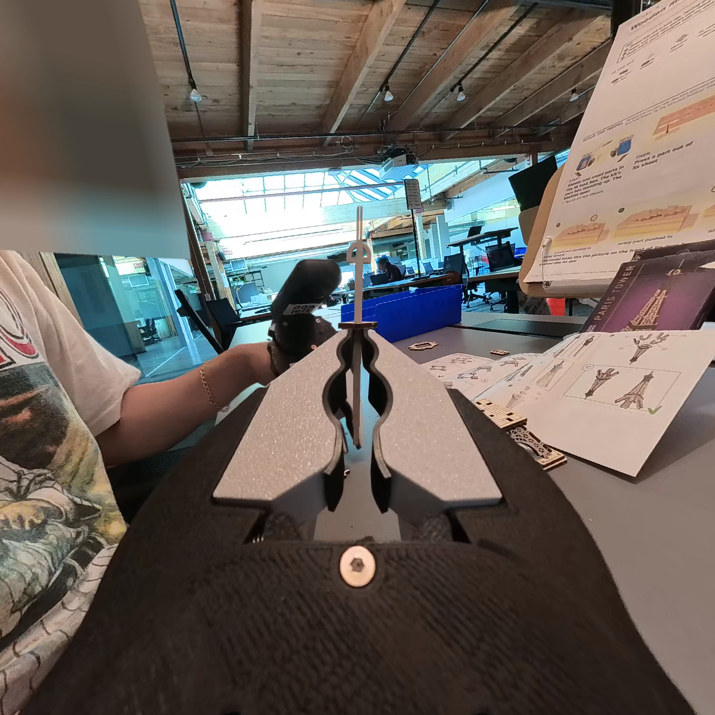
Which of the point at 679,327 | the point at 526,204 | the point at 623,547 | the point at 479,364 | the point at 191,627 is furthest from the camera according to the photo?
the point at 526,204

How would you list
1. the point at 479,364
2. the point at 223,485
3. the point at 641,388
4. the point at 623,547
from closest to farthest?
the point at 223,485
the point at 623,547
the point at 641,388
the point at 479,364

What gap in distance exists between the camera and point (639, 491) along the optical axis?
19.4cm

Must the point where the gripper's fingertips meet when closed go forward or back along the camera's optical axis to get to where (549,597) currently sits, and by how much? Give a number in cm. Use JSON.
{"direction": "back", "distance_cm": 10.6}

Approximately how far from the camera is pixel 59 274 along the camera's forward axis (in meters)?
0.76

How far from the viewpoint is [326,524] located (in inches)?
8.52

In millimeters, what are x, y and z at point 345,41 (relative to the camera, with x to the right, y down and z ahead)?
(-134, -3499, 3322)

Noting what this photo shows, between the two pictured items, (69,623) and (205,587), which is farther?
(69,623)

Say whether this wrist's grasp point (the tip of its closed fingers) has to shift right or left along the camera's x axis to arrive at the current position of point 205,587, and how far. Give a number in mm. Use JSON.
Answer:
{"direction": "left", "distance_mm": 24}

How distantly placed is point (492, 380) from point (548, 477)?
1.110 ft

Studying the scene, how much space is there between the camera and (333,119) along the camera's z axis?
438.5cm

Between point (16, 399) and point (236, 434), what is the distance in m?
0.26

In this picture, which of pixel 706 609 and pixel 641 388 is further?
pixel 641 388

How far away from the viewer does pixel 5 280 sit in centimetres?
26.6

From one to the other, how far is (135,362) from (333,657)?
20.037ft

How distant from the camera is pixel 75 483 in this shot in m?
0.24

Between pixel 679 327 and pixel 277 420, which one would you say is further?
pixel 679 327

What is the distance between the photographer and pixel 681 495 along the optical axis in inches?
7.30

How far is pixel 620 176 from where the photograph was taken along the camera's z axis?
413mm

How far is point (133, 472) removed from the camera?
16.02 inches

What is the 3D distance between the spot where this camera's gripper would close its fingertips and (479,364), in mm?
379

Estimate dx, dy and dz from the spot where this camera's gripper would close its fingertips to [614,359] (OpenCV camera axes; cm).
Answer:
(24.6, 1.6, 13.5)

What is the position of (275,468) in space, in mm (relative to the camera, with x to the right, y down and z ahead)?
(-19, 26, 70)

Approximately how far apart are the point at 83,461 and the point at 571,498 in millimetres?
376

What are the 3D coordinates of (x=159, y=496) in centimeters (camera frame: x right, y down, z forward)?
(-4.2, 3.0, 6.4)

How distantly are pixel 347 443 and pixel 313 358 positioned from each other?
22.7 centimetres

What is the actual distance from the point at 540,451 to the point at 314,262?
9.65 inches
